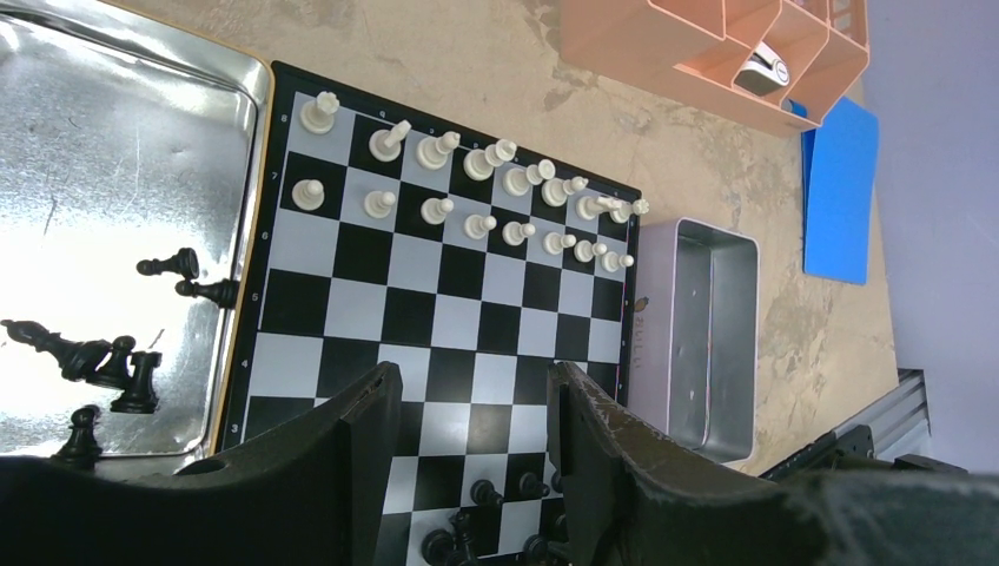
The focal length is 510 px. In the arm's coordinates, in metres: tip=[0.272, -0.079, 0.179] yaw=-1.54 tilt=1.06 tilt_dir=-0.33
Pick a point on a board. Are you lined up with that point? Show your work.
Board: pixel (372, 291)
Spot straight below the gripper: (343, 362)
Gap right in the picture ≈ 0.014 m
Gap up in the picture ≈ 0.040 m
Picture right, in the arm's axes = (cos(yaw), sin(yaw)) = (cos(-1.54), sin(-1.54)) = (0.031, -1.000)
Picture up, in the arm's axes = (-sin(yaw), cos(yaw)) = (1.000, 0.031)
Move = gap right × picture right + gap up × picture up = 0.014 × (0.031, -1.000) + 0.040 × (1.000, 0.031) = (0.040, -0.013) m
Target = tip + move = (0.272, -0.079) + (0.040, -0.013) = (0.312, -0.092) m
Length of the move = √(0.040² + (-0.013)²) = 0.042 m
Lined up (within 0.02 m)? 0.042 ≥ 0.02, so no
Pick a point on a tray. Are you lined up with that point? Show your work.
Tray: pixel (133, 100)
Spot straight below the gripper: (343, 362)
Gap right in the picture ≈ -0.103 m
Gap up in the picture ≈ 0.124 m
Picture right, in the arm's axes = (cos(yaw), sin(yaw)) = (cos(-1.54), sin(-1.54)) = (0.031, -1.000)
Picture up, in the arm's axes = (-sin(yaw), cos(yaw)) = (1.000, 0.031)
Move = gap right × picture right + gap up × picture up = -0.103 × (0.031, -1.000) + 0.124 × (1.000, 0.031) = (0.121, 0.107) m
Target = tip + move = (0.272, -0.079) + (0.121, 0.107) = (0.393, 0.028) m
Length of the move = √(0.121² + 0.107²) = 0.162 m
Lined up (within 0.02 m)? 0.162 ≥ 0.02, so no
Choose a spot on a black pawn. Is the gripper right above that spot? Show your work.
Black pawn: pixel (182, 264)
Spot straight below the gripper: (343, 362)
Gap right in the picture ≈ -0.079 m
Gap up in the picture ≈ 0.047 m
Picture right, in the arm's axes = (cos(yaw), sin(yaw)) = (cos(-1.54), sin(-1.54)) = (0.031, -1.000)
Picture up, in the arm's axes = (-sin(yaw), cos(yaw)) = (1.000, 0.031)
Move = gap right × picture right + gap up × picture up = -0.079 × (0.031, -1.000) + 0.047 × (1.000, 0.031) = (0.045, 0.080) m
Target = tip + move = (0.272, -0.079) + (0.045, 0.080) = (0.317, 0.001) m
Length of the move = √(0.045² + 0.080²) = 0.092 m
Lined up (within 0.02 m)? 0.092 ≥ 0.02, so no
